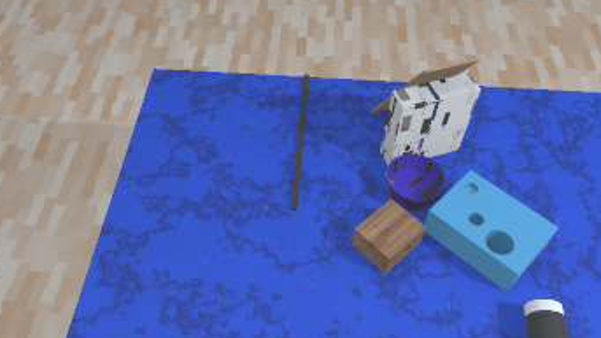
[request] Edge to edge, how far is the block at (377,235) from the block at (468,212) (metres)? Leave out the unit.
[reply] 0.02
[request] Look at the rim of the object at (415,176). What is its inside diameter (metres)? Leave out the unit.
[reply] 0.09
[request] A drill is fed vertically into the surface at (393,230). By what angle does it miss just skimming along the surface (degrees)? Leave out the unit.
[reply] 90
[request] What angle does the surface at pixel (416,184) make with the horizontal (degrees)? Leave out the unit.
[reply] 0
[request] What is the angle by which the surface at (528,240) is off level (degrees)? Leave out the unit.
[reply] 1
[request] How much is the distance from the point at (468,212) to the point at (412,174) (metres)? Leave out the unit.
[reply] 0.13
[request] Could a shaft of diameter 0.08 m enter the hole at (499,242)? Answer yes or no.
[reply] No
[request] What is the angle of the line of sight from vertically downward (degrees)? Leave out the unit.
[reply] 37
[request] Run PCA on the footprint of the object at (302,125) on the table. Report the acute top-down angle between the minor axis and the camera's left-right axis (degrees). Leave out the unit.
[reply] 2
